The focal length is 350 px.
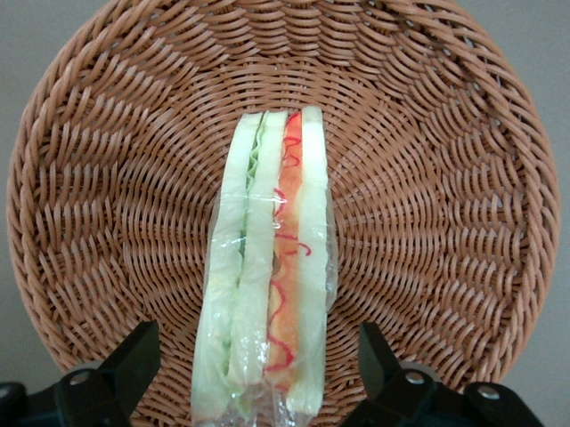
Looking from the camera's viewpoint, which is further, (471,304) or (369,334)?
(471,304)

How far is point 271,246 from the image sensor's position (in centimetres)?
14.3

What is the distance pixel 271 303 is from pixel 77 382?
2.57 inches

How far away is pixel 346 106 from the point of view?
20.8cm

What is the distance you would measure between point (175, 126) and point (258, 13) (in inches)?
3.21

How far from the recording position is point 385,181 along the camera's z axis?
21.3 cm

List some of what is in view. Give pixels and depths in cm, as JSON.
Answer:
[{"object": "plastic-wrapped sandwich", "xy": [272, 268], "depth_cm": 13.8}]

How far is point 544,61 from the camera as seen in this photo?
214 mm

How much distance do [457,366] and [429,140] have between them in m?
0.136

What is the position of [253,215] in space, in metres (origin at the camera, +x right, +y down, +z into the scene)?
(-0.015, -0.001, 0.151)

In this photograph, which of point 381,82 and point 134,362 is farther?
point 381,82

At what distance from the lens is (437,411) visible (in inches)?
3.85

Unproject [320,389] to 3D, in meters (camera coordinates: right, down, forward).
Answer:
(0.012, 0.061, 0.123)

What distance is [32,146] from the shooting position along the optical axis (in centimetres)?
17.6

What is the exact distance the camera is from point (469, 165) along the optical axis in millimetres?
197

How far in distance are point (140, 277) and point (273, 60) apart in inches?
6.50

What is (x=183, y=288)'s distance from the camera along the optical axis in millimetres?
235

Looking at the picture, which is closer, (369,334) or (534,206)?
(369,334)
